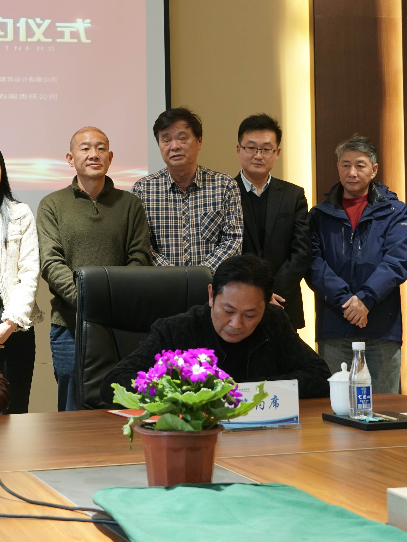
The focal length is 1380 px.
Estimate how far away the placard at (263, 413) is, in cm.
333.7
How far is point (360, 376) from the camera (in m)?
3.433
